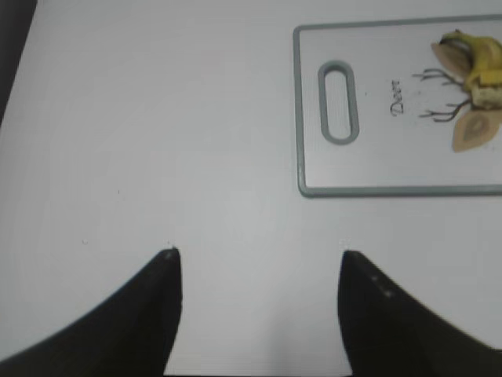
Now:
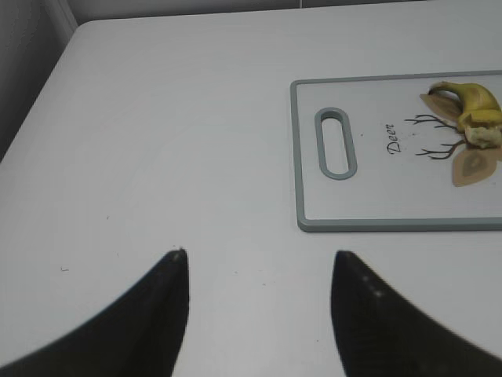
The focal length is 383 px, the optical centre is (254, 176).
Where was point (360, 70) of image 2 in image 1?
[370, 9]
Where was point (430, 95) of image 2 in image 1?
[441, 45]
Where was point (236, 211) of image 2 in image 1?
[241, 178]
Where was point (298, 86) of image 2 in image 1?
[301, 33]
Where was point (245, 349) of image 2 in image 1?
[253, 308]
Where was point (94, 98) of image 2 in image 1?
[87, 45]
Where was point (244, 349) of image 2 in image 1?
[251, 308]
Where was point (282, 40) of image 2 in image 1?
out of view
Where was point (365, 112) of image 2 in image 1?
[371, 65]
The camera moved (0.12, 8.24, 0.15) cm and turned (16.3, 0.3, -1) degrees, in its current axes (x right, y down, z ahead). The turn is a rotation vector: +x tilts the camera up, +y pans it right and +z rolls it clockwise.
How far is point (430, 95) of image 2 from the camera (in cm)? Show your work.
Match in image 1: (441, 45)
Lens distortion: small
With the camera's turn undone = (441, 45) rotated by (-16.3, -0.3, 1) degrees = (430, 162)
Shift in y = 162 - 95 = 67 px
Pixels from centre = 162 - 176 = -14 px
Depth = (focal length · move down - pixels from centre · move ahead) / shift = (383 · 8.24 - (-14) · 0.15) / 67 = (3155.92 - (-2.1)) / 67 = 3158.02 / 67 = 47.1 cm
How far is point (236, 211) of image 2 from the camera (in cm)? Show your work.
Match in image 1: (241, 178)
Lens distortion: small
With the camera's turn undone = (241, 178) rotated by (-16.3, -0.3, 1) degrees = (237, 290)
Shift in y = 290 - 211 = 79 px
Pixels from centre = 290 - 176 = 114 px
Depth = (focal length · move down - pixels from centre · move ahead) / shift = (383 · 8.24 - 114 · 0.15) / 79 = (3155.92 - 17.1) / 79 = 3138.82 / 79 = 39.7 cm
